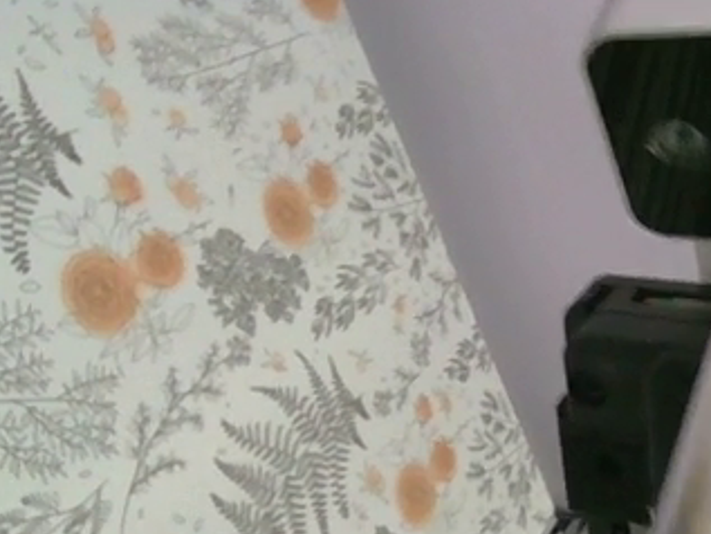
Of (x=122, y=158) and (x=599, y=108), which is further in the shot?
(x=122, y=158)

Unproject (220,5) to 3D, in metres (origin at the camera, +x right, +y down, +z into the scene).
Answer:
(-0.076, -0.153, 0.588)

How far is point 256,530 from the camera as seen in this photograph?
51.4 centimetres

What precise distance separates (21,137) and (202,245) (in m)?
0.109

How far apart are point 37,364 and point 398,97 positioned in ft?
1.206

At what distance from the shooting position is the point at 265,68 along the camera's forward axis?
0.606 meters

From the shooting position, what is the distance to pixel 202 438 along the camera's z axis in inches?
19.70

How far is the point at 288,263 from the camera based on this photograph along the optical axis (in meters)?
0.580

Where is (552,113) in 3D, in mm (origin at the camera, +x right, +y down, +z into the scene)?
(147, -114, 705)

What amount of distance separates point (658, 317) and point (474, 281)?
57.4 cm

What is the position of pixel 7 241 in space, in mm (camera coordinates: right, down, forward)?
(-146, -11, 444)

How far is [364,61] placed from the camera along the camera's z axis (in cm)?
69.3

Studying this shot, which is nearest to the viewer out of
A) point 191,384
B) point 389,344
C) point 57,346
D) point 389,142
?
point 57,346

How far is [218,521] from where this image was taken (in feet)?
1.629

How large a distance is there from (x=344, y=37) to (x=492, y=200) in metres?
0.171

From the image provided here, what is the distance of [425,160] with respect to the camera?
2.384 ft

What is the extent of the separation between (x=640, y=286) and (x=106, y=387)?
1.094ft

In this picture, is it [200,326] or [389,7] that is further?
[389,7]

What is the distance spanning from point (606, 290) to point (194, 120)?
397mm

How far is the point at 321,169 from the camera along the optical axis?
0.625 meters

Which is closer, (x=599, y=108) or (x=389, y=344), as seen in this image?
(x=599, y=108)

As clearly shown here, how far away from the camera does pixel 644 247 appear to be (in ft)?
2.303

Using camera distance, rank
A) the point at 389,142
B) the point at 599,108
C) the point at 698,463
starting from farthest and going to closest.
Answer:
the point at 389,142
the point at 599,108
the point at 698,463
